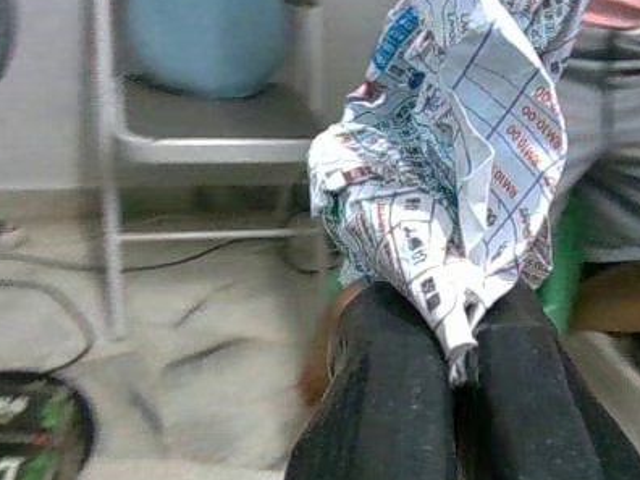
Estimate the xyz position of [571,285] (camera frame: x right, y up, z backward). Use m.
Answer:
(0.356, -0.065, -0.890)

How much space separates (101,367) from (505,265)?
46.80 inches

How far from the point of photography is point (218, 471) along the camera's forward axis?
3.352 ft

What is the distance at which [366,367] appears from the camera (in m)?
0.06

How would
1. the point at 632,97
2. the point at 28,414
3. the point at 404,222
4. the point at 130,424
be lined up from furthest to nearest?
the point at 130,424, the point at 28,414, the point at 632,97, the point at 404,222

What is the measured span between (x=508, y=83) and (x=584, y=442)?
4.6 centimetres

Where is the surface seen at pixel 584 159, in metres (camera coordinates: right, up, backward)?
(0.317, 0.097, -0.757)

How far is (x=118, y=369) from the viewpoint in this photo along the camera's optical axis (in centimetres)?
117.4

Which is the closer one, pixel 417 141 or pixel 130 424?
pixel 417 141

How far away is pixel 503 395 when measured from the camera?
2.41 inches

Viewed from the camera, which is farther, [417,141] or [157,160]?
[157,160]

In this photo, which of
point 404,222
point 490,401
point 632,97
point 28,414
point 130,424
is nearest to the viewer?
point 490,401

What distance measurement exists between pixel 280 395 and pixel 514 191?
1.12 m

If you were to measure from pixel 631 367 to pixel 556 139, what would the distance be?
1.23 m

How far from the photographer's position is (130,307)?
1310 mm

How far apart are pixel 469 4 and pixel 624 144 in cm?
76.3

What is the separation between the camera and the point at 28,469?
845 millimetres

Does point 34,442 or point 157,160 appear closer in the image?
point 34,442

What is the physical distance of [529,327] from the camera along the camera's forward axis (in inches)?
2.68

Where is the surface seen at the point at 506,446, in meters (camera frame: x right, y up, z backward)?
(0.017, -0.019, -0.058)

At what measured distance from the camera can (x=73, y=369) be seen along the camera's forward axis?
1163mm

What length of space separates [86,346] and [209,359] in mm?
216

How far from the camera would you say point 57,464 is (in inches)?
34.94
